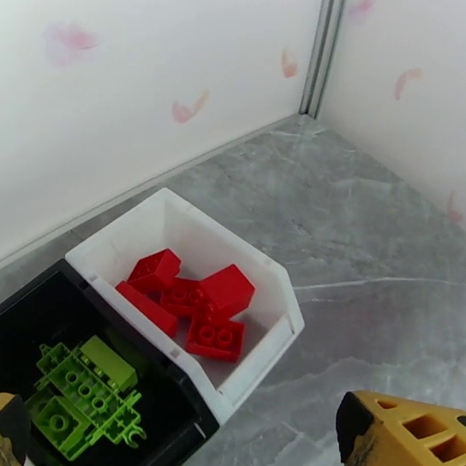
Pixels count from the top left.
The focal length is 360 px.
- Would moving right or moving left take the gripper away from the red lego near (153, 274)?
= right
- To put the red lego near (153, 274) where the green lego near (77, 408) is, should it go right or left in the photo?
= left
- Does the green lego near (77, 408) need to move down or up in the image so that it reaches the red lego near (153, 274)?
= up
